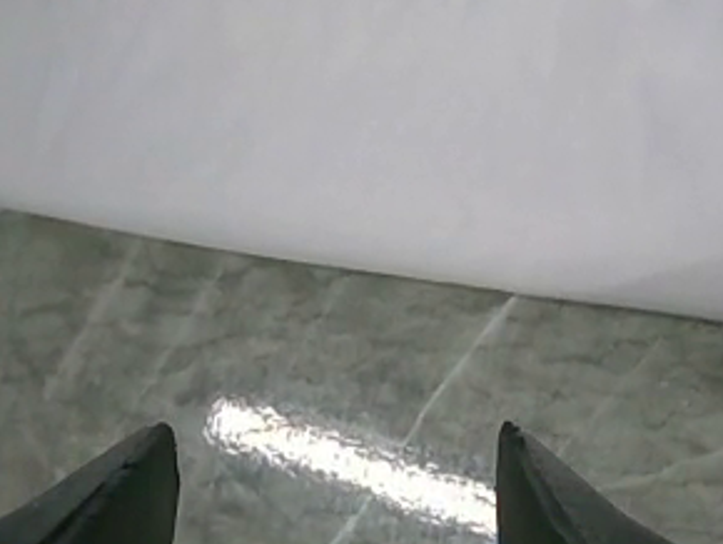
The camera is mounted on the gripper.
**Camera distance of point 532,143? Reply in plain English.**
I'd say 23.6 centimetres.

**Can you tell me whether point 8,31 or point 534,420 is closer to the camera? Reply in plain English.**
Point 534,420 is the nearer one.

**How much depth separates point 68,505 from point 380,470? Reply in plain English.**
The gap is 15.3 centimetres.

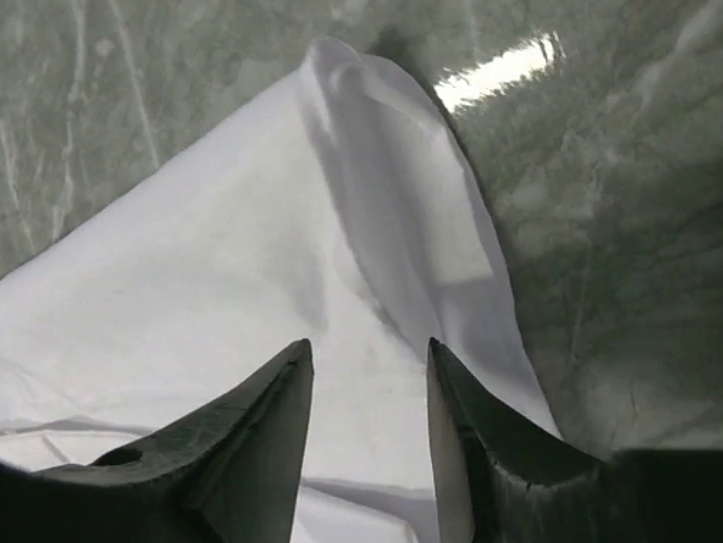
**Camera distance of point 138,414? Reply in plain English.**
I'd say 27.1 centimetres.

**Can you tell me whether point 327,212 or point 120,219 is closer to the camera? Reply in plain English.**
Point 327,212 is the nearer one.

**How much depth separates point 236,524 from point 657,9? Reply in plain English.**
The gap is 3.0 centimetres.

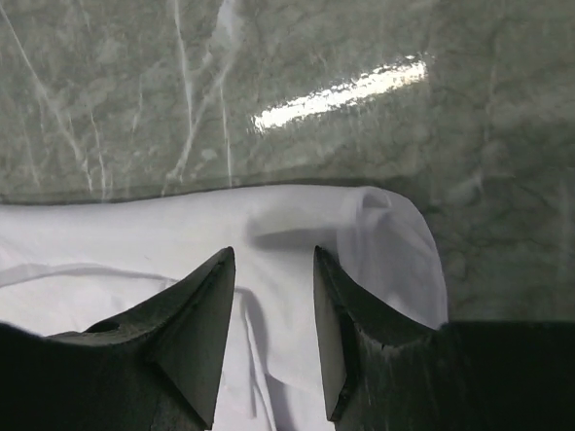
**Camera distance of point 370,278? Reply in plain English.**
I'd say 13.8 centimetres.

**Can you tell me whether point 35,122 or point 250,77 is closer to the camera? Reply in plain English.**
Point 250,77 is the nearer one.

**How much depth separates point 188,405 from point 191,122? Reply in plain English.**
The gap is 8.6 centimetres.

